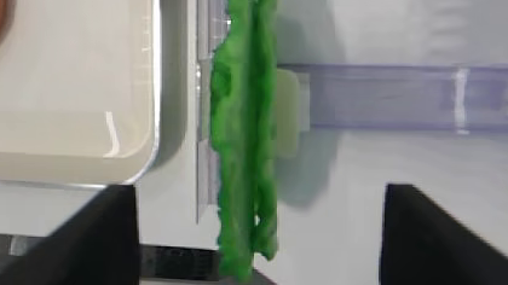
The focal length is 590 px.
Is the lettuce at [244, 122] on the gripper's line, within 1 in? Yes
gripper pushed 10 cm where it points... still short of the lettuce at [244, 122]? No
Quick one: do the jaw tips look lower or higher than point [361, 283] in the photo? Higher
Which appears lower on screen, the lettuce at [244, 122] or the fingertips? The fingertips
